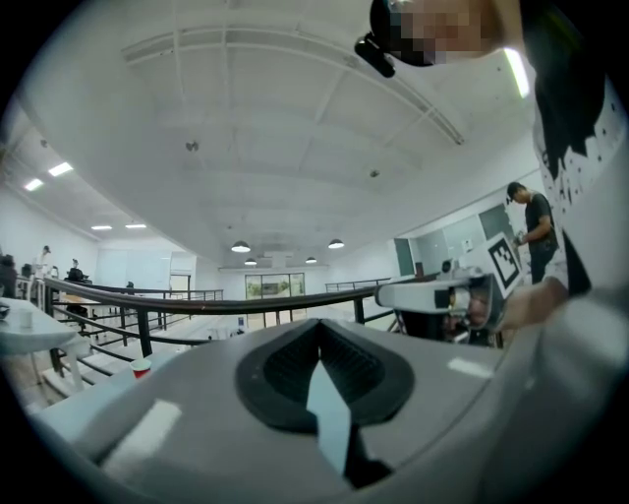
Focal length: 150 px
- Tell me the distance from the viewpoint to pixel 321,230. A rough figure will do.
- Approximately 689 cm.
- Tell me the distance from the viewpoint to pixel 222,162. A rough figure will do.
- Approximately 283 cm.
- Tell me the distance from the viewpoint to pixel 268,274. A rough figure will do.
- Approximately 703 cm.
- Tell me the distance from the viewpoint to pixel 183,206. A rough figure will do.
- Approximately 299 cm.
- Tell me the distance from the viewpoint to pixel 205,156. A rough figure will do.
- Approximately 251 cm.
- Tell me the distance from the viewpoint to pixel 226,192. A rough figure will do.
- Approximately 381 cm.
